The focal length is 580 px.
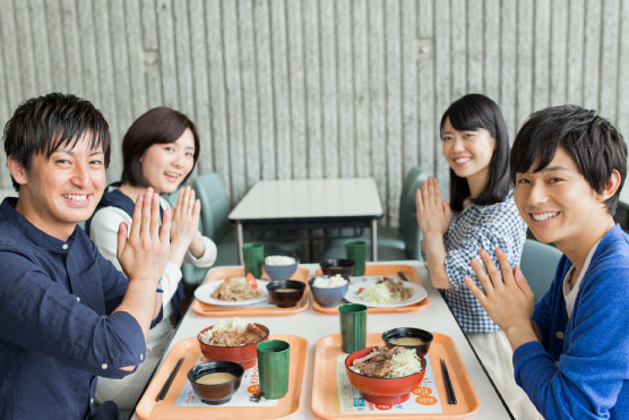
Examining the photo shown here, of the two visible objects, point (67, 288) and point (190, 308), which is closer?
point (67, 288)

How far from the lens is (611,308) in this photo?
1.13 m

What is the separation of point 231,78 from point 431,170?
172cm

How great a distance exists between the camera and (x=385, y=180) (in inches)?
182

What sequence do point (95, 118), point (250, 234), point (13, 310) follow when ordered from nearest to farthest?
1. point (13, 310)
2. point (95, 118)
3. point (250, 234)

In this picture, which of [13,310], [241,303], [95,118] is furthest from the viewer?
[241,303]

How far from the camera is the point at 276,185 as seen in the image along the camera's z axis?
4.40 metres

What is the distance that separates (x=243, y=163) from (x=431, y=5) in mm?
1875

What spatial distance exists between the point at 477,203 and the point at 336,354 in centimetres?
95

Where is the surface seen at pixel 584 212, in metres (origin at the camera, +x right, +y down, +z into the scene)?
(0.61, 0.01, 1.31)

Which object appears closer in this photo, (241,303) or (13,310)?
(13,310)

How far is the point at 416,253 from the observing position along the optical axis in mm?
3294

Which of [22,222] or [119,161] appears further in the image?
[119,161]

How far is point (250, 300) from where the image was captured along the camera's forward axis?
6.16ft

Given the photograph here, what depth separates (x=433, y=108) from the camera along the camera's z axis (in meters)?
4.46

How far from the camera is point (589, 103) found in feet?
14.5

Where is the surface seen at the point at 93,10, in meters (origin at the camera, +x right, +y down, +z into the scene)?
(-1.69, -1.52, 4.44)

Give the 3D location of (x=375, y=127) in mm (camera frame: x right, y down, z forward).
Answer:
(475, -647, 4547)

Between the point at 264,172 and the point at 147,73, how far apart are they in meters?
1.19

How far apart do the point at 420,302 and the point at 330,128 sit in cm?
289

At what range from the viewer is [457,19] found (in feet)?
14.2

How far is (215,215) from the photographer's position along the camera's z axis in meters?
3.84

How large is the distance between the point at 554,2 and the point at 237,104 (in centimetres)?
249
